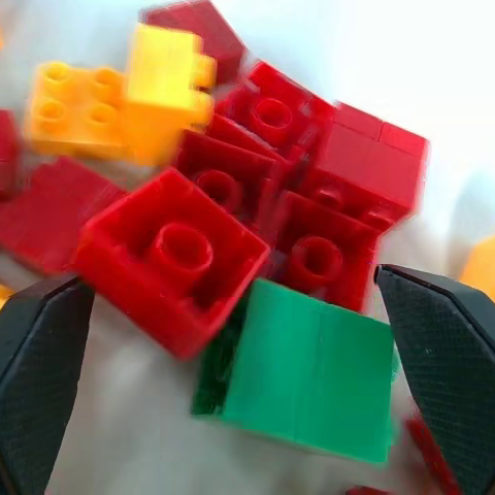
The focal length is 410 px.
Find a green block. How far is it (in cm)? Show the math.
Pixel: (310, 374)
Edge pixels: (284, 441), (323, 302)
Apparent span = sqrt((323 - 284)^2 + (441 - 302)^2) = 144 px
Actual span: about 3.3 cm
Distance from the camera = focal length * actual span / apparent span = 410 * 3.3 / 144 = 9.4 cm
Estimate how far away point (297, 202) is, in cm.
11.8
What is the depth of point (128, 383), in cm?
10.4
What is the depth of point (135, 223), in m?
0.092
